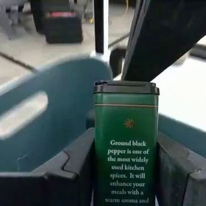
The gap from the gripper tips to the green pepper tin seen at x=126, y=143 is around 2.8 cm.
